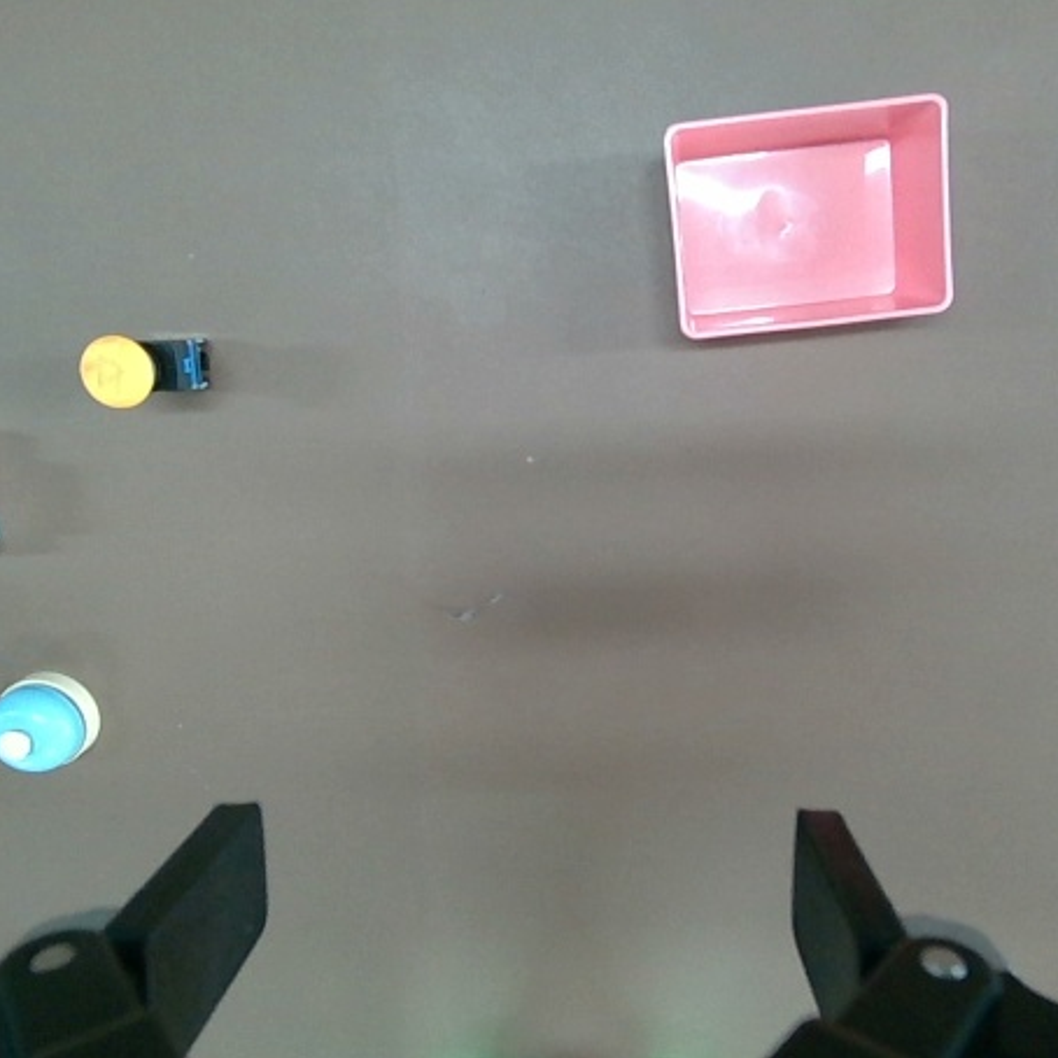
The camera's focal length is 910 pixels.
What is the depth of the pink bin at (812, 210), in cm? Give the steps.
Real size: about 15.2 cm
Opposite edges: (674, 230), (948, 203)
Size in the image = sqrt((948 - 674)^2 + (230 - 203)^2) = 275 px
Depth = focal length * real size / size in the image = 910 * 15.2 / 275 = 50.3 cm
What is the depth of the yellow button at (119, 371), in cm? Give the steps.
Real size: about 3.9 cm
Opposite edges: (80, 371), (154, 371)
Size in the image = 154 - 80 = 74 px
Depth = focal length * real size / size in the image = 910 * 3.9 / 74 = 48.0 cm
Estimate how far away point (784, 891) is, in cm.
63.1
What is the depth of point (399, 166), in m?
0.53
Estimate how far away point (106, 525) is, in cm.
57.8
